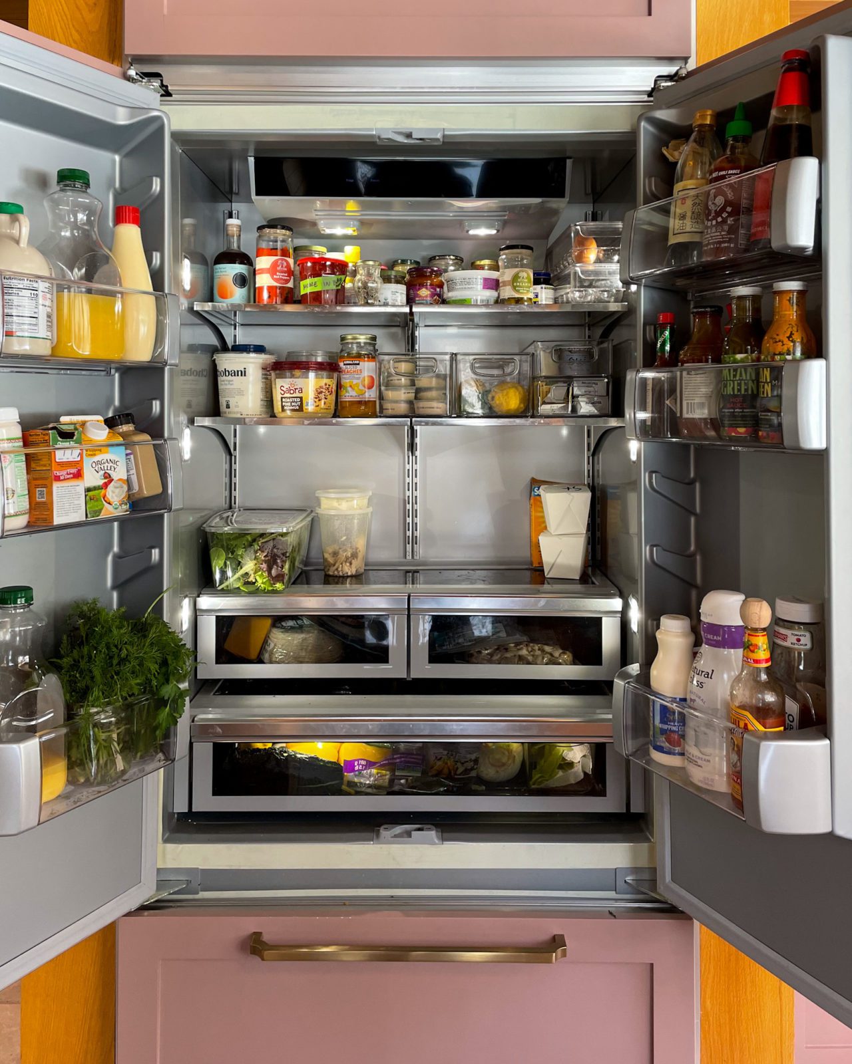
the hot sauce bottle near (754, 691) span across	6 cm
the hot sauce bottle near (754, 691) len	23 cm
longest extent of the clear plastic bottle near (81, 263)	23 cm
physical length of the white plastic bottle near (713, 687)	22 cm
the clear door bin near (727, 759) depth (from camera)	115 cm
